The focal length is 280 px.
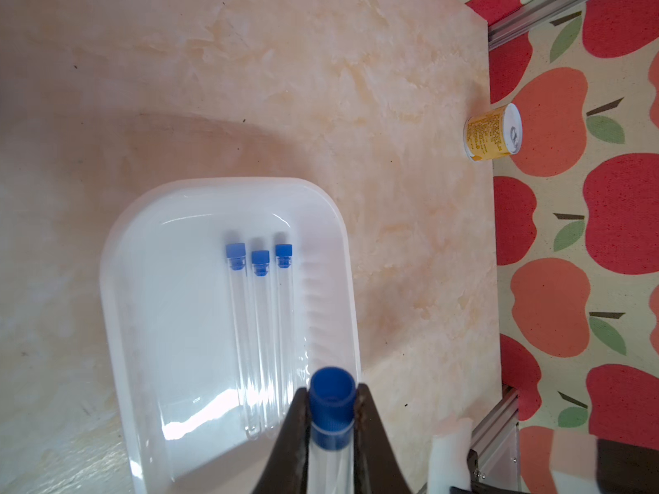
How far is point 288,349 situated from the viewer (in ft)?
0.886

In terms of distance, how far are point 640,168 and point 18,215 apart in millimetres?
762

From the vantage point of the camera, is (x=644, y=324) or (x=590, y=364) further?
(x=590, y=364)

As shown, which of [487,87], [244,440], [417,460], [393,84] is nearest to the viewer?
[244,440]

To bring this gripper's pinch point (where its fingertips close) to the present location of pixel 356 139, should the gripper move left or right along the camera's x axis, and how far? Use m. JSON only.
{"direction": "right", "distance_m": 0.033}

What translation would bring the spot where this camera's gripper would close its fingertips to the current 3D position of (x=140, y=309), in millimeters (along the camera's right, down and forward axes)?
(-134, -7, 100)

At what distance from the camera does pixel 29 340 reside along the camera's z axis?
6.48 inches

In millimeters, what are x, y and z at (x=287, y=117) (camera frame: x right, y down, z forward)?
(-42, -119, 268)

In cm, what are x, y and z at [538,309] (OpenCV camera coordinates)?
(44.0, 12.4, 59.3)

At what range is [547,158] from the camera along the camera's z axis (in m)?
0.552

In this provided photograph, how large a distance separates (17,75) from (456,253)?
519 mm

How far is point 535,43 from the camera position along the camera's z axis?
0.545m

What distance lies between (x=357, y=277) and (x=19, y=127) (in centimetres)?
29.3

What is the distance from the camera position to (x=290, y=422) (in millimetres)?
77

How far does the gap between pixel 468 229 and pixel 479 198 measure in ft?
0.227

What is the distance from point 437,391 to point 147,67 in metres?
0.512

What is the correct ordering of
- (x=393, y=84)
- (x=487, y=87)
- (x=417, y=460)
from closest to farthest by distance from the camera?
(x=393, y=84)
(x=417, y=460)
(x=487, y=87)

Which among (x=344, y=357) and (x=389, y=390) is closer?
(x=344, y=357)

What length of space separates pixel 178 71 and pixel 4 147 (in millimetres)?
116

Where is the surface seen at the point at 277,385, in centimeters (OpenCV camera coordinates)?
(-5.0, 12.3, 26.4)

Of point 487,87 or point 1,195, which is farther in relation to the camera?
point 487,87

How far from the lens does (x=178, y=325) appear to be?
0.212m

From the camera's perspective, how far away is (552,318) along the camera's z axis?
1.884 feet

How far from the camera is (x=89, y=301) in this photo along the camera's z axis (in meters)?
0.181

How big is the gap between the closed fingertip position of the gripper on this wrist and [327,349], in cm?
17.4

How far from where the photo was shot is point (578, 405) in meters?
0.559

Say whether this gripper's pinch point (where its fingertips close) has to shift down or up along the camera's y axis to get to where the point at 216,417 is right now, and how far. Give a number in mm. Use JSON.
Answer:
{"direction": "down", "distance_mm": 84}
